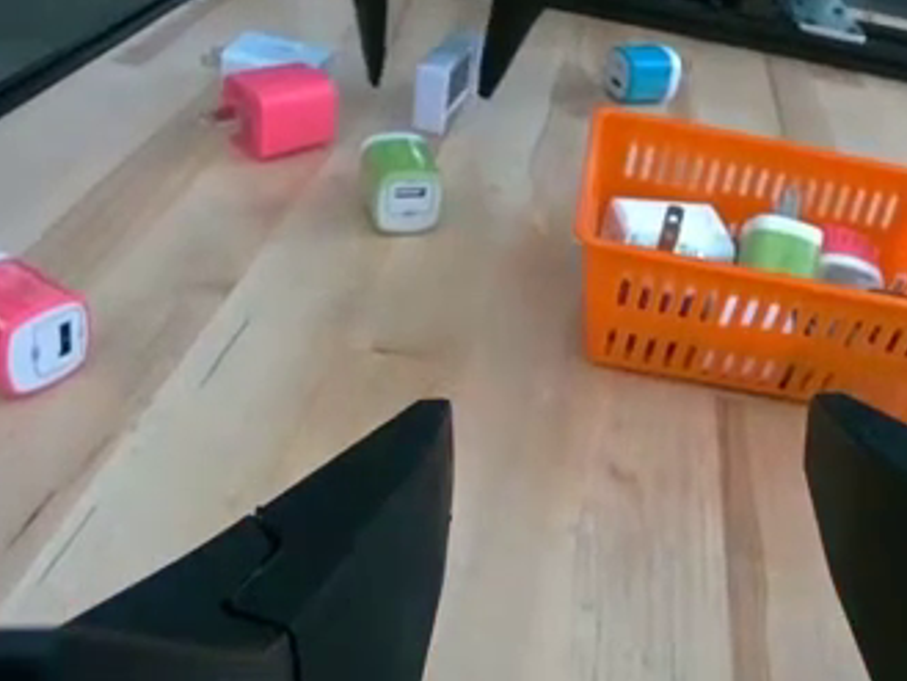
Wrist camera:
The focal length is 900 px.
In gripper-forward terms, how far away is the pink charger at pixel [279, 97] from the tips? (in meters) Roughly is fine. 0.30 meters.
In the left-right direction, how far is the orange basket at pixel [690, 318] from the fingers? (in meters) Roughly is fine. 0.03 meters right.
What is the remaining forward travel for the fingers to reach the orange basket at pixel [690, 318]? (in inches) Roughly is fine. 7 inches.
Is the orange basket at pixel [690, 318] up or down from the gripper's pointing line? Down.
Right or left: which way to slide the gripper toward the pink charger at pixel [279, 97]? Left.
